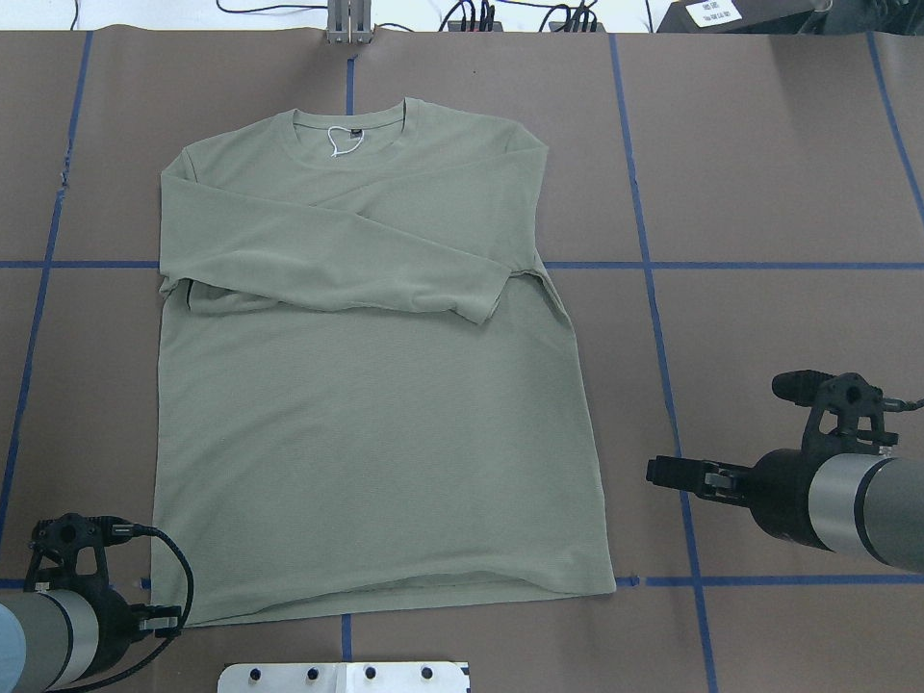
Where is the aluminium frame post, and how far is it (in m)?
(348, 20), 0.990 m
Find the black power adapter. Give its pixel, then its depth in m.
(681, 15), 1.114 m
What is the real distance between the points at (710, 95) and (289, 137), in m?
0.628
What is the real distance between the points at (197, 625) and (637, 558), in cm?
50.0
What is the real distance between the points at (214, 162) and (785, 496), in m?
0.783
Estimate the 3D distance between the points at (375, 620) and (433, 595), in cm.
6.9
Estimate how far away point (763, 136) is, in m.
0.981
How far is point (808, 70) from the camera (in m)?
1.026
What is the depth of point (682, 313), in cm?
88.1
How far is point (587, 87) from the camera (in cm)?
101.4
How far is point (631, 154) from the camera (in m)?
0.971
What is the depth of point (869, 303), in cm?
89.3
